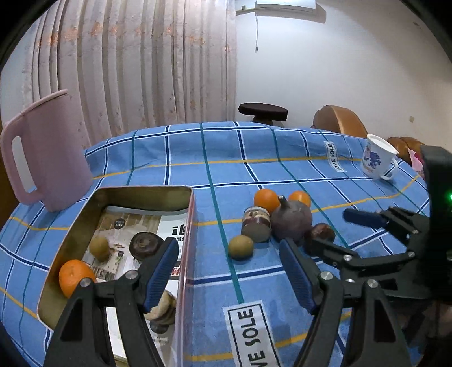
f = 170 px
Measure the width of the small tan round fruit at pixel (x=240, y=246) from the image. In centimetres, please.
2.7 centimetres
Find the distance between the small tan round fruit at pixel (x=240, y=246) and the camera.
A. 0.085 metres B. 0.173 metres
B.
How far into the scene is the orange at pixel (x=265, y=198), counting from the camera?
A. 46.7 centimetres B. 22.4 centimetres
B.
